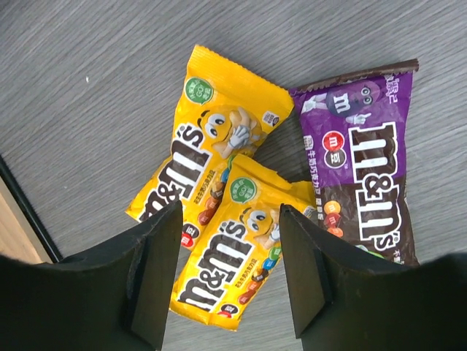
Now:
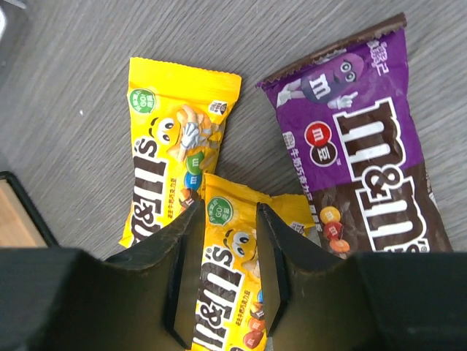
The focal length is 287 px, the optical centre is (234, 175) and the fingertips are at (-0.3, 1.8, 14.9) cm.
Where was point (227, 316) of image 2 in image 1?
[228, 280]
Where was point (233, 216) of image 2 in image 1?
[255, 196]
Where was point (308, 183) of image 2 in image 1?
[319, 180]
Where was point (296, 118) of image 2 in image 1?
[317, 125]
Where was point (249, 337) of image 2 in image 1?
[244, 296]
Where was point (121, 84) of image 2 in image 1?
[141, 60]
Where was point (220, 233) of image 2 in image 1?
[238, 210]
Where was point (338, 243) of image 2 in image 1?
[335, 230]
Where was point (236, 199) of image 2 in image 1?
[262, 182]
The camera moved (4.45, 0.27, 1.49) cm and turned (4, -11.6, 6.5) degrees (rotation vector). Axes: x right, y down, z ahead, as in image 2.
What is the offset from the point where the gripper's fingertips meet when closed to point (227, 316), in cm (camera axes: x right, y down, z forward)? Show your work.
Match in image 1: (228, 280)
Lens distortion: small
With the camera's turn undone = (228, 280) rotated by (-4, 11.6, -6.5) degrees = (301, 302)
Parallax in x = 301 - 227 = 74 px
Pixels from centre = 301 - 234 = 67 px
Depth = (focal length * move right - pixels from centre * move ahead) / parallax = (287 * 4.45 - 67 * 1.49) / 74 = (1277.15 - 99.83) / 74 = 1177.32 / 74 = 15.9 cm
Right of the camera = (x - centre x) * depth / focal length = (227 - 234) * 15.9 / 287 = -0.4 cm
Down from the camera = (y - centre y) * depth / focal length = (316 - 175) * 15.9 / 287 = 7.8 cm
From the fingertips = (right, down, depth) - fingertips = (-0.4, 7.8, 15.9) - (-0.3, 1.8, 14.9) = (-0.1, 6.0, 1.0) cm
Is that point where the fingertips would close? no
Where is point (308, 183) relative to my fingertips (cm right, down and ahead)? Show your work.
Match in image 1: (319, 180)
Lens distortion: small
With the camera's turn undone = (319, 180) rotated by (-4, 11.6, -6.5) degrees = (389, 187)
Parallax in x = 389 - 308 = 81 px
Pixels from centre = 389 - 234 = 155 px
Depth = (focal length * move right - pixels from centre * move ahead) / parallax = (287 * 4.45 - 155 * 1.49) / 81 = (1277.15 - 230.95) / 81 = 1046.2 / 81 = 12.9 cm
Right of the camera = (x - centre x) * depth / focal length = (308 - 234) * 12.9 / 287 = 3.3 cm
Down from the camera = (y - centre y) * depth / focal length = (183 - 175) * 12.9 / 287 = 0.4 cm
From the fingertips = (right, down, depth) - fingertips = (3.3, 0.4, 12.9) - (-0.3, 1.8, 14.9) = (3.6, -1.4, -2.0) cm
Is that point where the fingertips would close? no
